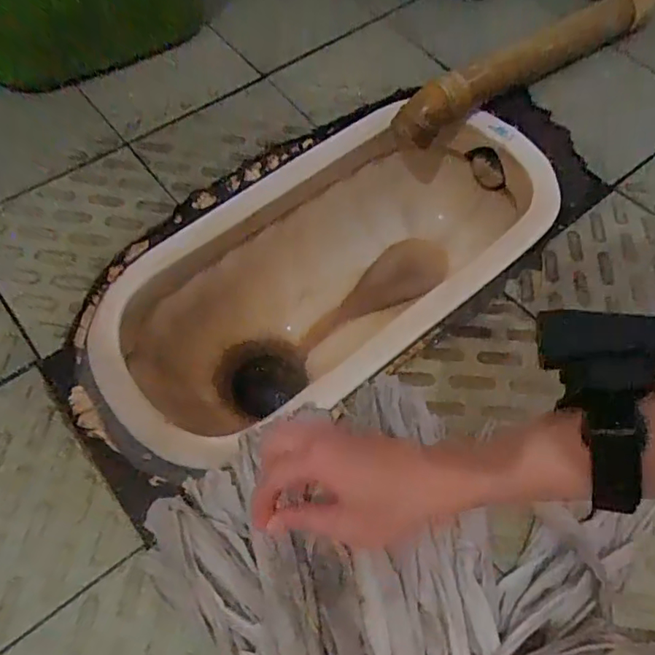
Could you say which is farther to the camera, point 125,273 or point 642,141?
point 642,141

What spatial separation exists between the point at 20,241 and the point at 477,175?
1.740ft

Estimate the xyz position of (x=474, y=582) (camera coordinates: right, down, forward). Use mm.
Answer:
(103, 179, 373)

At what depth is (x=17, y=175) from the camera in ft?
1.838

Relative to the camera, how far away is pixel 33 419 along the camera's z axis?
44.9cm

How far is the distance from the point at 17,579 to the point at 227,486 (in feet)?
0.529

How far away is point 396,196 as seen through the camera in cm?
72.6

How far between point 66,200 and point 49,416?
0.244 metres

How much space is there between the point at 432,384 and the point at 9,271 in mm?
418

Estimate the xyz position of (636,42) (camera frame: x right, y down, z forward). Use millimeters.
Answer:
(388, -357, 667)

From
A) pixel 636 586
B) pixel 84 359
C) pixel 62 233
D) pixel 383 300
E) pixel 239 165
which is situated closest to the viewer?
pixel 636 586

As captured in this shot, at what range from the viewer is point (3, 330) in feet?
1.603

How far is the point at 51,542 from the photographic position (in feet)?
1.315

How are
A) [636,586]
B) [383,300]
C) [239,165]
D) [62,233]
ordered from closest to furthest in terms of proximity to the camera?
[636,586] < [62,233] < [239,165] < [383,300]

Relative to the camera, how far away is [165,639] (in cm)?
36.5

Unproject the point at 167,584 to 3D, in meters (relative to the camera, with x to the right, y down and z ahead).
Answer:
(-0.114, 0.183, 0.378)

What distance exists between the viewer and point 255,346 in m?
0.683

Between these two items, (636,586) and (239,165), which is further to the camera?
(239,165)

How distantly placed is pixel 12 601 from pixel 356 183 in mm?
564

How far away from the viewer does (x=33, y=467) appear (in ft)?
1.410

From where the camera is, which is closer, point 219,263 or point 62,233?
point 62,233

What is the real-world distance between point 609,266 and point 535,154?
159mm

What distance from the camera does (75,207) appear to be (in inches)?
22.18
